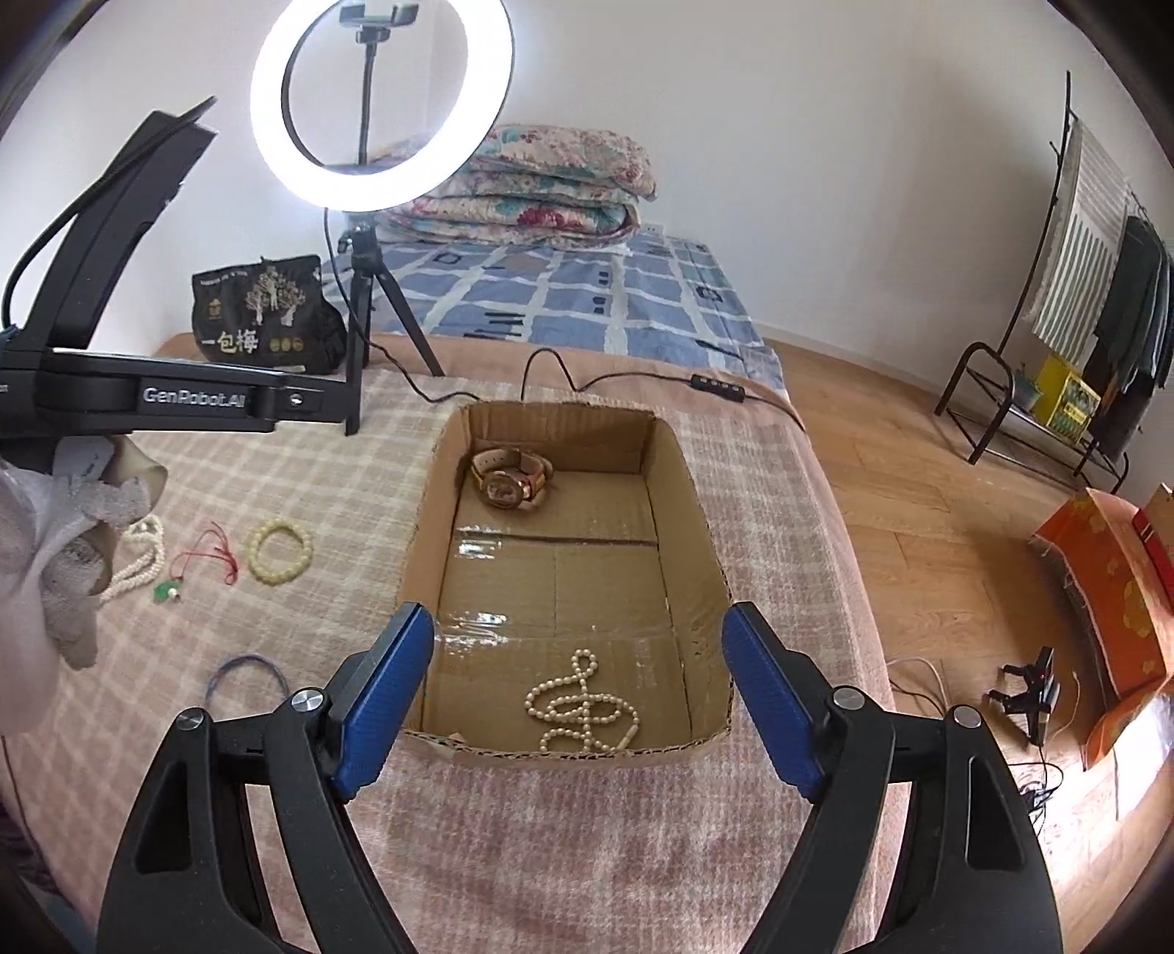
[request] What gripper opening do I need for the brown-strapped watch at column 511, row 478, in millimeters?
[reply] Probably around 58 mm.
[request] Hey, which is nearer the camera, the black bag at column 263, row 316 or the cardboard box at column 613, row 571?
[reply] The cardboard box is closer to the camera.
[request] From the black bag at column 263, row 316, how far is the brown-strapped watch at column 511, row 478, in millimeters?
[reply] Around 401 mm.
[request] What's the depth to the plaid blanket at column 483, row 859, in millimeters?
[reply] It's about 170 mm away.
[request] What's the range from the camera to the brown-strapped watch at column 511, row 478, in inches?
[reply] Approximately 12.9 in.
